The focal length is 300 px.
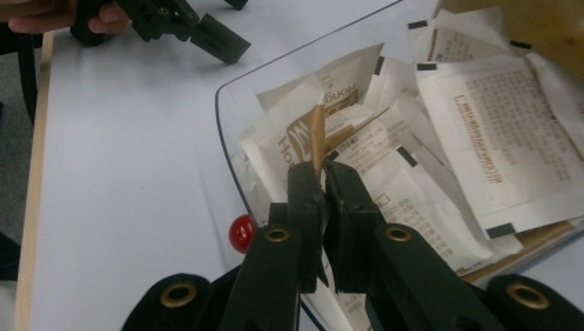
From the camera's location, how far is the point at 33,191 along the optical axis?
0.585ft

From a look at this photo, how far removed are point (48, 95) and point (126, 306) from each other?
0.178 m

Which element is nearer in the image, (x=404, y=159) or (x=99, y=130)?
(x=404, y=159)

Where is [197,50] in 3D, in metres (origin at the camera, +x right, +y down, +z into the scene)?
(-0.078, -0.096, 0.249)

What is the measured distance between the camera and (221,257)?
6.04 inches

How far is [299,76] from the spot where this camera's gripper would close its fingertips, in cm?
5.8

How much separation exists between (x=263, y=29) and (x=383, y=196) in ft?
0.685

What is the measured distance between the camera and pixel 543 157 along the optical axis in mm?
106

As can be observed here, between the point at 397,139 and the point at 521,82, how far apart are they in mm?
50

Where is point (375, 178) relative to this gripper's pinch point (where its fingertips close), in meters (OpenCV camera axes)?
(0.025, -0.001, 0.007)

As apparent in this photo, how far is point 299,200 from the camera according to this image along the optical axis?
84mm

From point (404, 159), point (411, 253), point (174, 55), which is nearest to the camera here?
point (411, 253)

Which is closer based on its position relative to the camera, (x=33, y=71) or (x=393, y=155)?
(x=393, y=155)

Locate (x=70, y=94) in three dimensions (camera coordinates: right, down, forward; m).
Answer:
(-0.166, -0.053, 0.224)

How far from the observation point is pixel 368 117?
139 millimetres

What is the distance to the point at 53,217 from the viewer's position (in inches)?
6.63

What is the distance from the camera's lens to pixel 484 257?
0.321 feet

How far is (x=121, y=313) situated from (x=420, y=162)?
0.150 metres

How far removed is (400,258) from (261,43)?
0.233 metres

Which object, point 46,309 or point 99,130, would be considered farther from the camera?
point 99,130

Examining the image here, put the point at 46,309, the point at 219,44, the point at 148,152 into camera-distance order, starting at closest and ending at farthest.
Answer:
1. the point at 46,309
2. the point at 148,152
3. the point at 219,44

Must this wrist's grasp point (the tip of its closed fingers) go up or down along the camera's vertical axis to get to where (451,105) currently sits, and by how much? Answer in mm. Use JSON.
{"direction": "up", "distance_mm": 29}

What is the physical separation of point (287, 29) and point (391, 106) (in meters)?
0.167

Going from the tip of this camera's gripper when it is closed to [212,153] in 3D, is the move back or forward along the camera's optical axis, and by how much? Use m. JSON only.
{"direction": "forward", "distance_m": 0.078}

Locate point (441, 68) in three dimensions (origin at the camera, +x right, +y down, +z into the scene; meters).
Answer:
(0.060, -0.038, 0.118)

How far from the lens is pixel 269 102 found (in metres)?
0.140

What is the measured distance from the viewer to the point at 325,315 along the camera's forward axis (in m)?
0.091
